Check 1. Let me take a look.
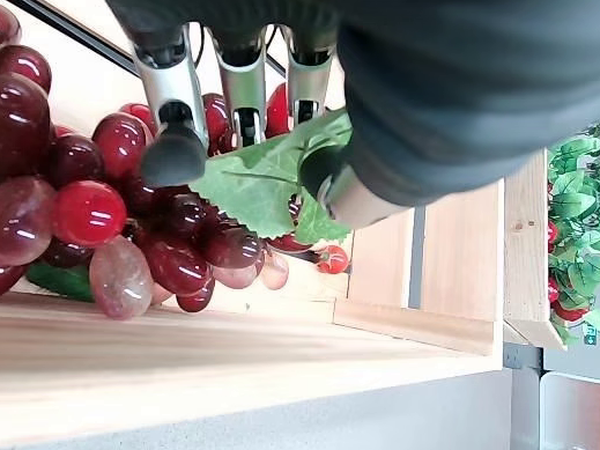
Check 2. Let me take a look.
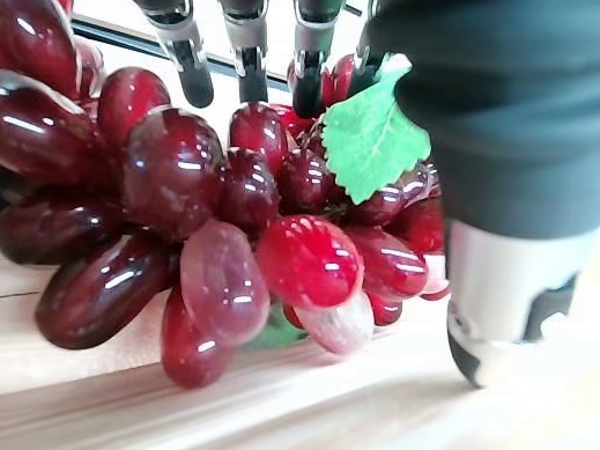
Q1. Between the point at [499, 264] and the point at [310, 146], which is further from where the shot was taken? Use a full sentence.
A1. Between the point at [310, 146] and the point at [499, 264], the object deeper in the scene is the point at [310, 146].

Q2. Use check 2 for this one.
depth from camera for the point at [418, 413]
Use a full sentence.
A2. The distance between the lens and the point at [418, 413] is 7.5 centimeters.

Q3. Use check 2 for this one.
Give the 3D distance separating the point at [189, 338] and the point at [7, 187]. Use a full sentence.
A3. Measured in 3D, the distance from the point at [189, 338] to the point at [7, 187] is 5.6 centimeters.

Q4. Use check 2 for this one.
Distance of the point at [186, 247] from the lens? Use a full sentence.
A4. The point at [186, 247] appears at a camera distance of 7.9 centimeters.

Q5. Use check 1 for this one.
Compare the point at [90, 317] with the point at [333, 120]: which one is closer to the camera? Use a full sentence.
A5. Checking the point at [90, 317] against the point at [333, 120], the one with less depth is the point at [333, 120].

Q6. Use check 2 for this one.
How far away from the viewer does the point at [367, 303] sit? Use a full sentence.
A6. The distance between the lens and the point at [367, 303] is 9.4 centimeters.

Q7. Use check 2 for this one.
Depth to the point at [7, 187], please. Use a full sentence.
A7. The range from the camera to the point at [7, 187] is 8.5 centimeters.

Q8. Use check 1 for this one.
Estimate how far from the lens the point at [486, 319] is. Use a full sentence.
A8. From the lens, the point at [486, 319] is about 27.9 centimeters away.

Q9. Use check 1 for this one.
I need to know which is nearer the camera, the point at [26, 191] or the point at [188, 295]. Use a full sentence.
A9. Of the point at [26, 191] and the point at [188, 295], the one in front from the camera's view is the point at [26, 191].

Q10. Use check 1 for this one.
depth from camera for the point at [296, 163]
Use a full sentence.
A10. The distance between the lens and the point at [296, 163] is 12.5 centimeters.

